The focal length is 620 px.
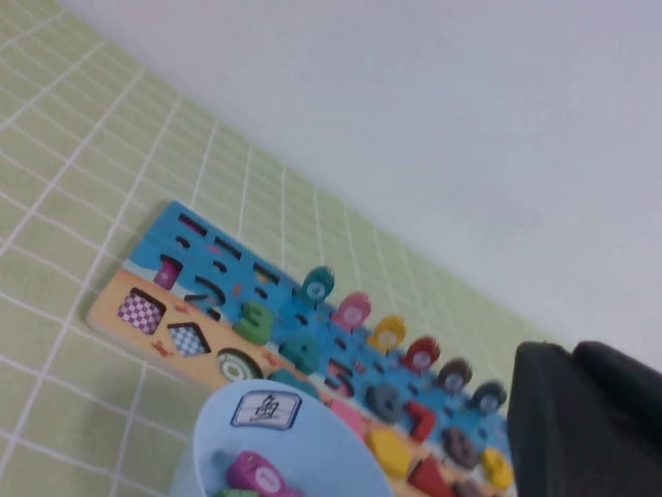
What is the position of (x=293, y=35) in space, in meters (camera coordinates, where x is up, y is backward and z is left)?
(0.226, -0.643, 0.032)

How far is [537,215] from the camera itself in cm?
74.4

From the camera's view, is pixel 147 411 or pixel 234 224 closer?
pixel 147 411

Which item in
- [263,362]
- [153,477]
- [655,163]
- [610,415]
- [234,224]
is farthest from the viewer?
[655,163]

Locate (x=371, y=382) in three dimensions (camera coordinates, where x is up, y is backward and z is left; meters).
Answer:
(-0.091, -0.456, -0.035)

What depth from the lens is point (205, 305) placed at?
0.405 m

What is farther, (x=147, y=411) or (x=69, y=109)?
(x=69, y=109)

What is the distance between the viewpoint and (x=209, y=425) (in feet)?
0.998

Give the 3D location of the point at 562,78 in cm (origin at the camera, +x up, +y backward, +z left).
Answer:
(18.8, -66.5, -25.0)

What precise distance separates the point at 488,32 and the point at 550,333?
392mm

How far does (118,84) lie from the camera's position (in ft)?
1.955

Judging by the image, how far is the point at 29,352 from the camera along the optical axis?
30.5 centimetres

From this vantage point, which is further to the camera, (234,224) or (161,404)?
(234,224)

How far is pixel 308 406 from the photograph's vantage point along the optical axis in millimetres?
337

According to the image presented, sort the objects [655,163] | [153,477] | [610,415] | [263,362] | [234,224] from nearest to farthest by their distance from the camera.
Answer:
[610,415] → [153,477] → [263,362] → [234,224] → [655,163]

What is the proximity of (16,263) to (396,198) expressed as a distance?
468mm

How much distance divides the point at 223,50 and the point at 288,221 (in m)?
0.194

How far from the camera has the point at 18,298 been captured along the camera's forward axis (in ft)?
1.064

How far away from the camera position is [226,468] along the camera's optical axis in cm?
31.9

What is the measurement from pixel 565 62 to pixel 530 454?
641 mm

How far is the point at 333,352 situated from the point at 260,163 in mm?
299

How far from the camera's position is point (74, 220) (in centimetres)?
40.2

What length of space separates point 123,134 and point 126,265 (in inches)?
7.30
